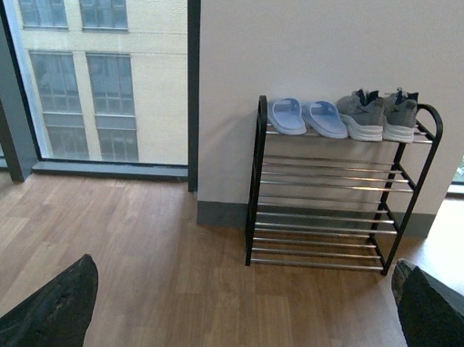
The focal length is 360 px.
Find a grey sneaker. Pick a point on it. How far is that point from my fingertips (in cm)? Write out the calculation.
Where the fingertips would meet: at (240, 268), depth ≈ 10.2 cm
Grey sneaker: at (359, 109), depth ≈ 99.9 cm
Forward = object depth - fingertip depth = 99.9 - 10.2 = 89.7 cm
Right of the fingertips ≈ 40.8 cm
Down from the fingertips ≈ -25.0 cm
Straight-line distance = √(forward² + right² + down²) = √(89.7² + 40.8² + (-25.0)²) = 101.7 cm
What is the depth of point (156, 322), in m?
1.006
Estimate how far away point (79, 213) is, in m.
1.472
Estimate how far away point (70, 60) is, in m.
1.589
